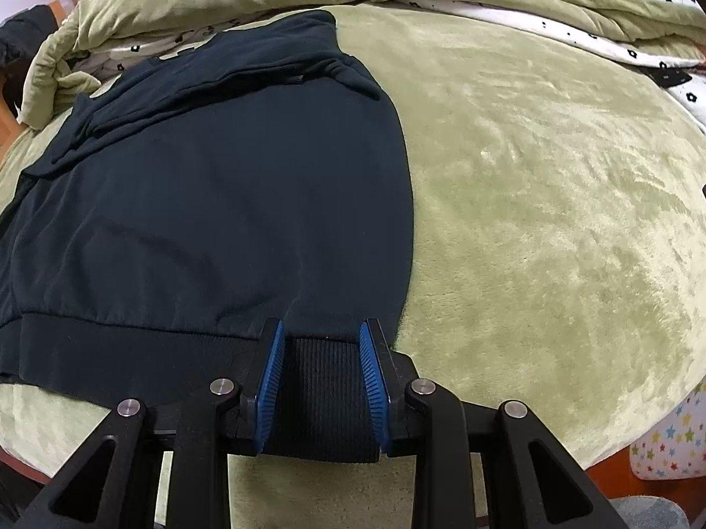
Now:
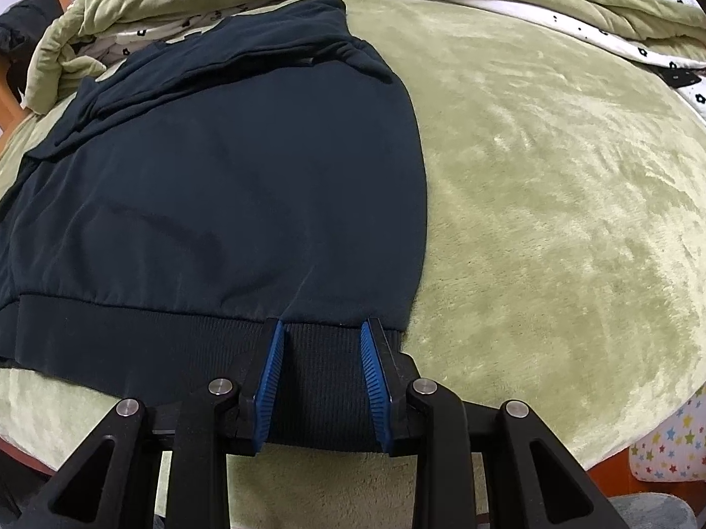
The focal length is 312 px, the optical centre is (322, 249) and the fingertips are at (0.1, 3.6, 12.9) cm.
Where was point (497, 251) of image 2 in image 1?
[483, 265]
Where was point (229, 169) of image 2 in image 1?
[222, 189]
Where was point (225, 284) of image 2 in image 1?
[222, 302]
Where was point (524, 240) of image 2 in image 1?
[510, 252]
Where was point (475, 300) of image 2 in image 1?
[462, 314]
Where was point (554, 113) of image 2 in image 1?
[542, 123]
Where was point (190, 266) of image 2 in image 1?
[188, 285]
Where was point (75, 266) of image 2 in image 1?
[76, 285]
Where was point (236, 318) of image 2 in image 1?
[231, 336]
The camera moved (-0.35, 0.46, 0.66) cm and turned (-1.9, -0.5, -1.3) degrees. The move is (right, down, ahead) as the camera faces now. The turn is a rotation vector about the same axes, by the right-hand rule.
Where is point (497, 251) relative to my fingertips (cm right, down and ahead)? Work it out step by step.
Same point in image 1: (483, 265)
Lens distortion: too large to triangulate
Depth by eye: about 14.5 cm
Right of the camera: about 9.2 cm
Down from the camera: about 0.1 cm
Offset = (right, down, depth) - fingertips = (9.2, 0.1, 14.5) - (0.1, 3.6, 12.9) = (9.1, -3.5, 1.6) cm
If I closed now, would that point be between the fingertips? no
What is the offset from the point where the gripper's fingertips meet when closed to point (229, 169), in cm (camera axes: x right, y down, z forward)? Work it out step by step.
Same point in image 1: (222, 189)
Lens distortion: small
Without the rotation = (222, 189) rotated by (1.9, 0.5, 1.3) degrees = (226, 176)
Parallax in y = 176 - 169 = 7 px, too small to triangulate
Depth by eye: about 20.4 cm
Right of the camera: about -6.4 cm
Down from the camera: about -5.6 cm
Offset = (right, down, depth) - fingertips = (-6.4, -5.6, 20.4) - (0.1, 3.6, 12.9) = (-6.5, -9.2, 7.5) cm
If I closed now, would that point be between the fingertips? no
